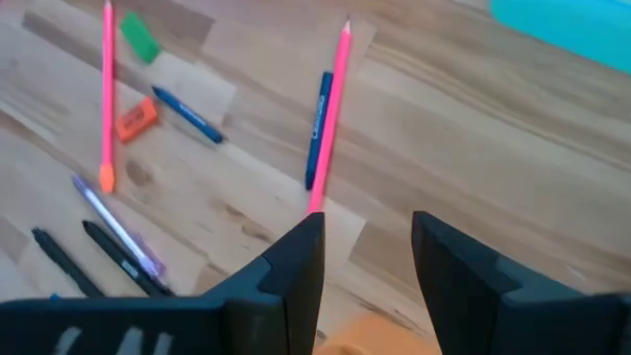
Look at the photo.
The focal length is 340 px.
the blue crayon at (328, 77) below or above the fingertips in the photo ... above
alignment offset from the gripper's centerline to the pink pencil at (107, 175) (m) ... 0.22 left, 0.06 down
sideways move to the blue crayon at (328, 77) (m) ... 0.02 left
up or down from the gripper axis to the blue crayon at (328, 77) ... up
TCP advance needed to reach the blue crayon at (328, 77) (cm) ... 17
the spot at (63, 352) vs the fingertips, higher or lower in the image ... lower
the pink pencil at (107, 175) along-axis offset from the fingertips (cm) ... 19
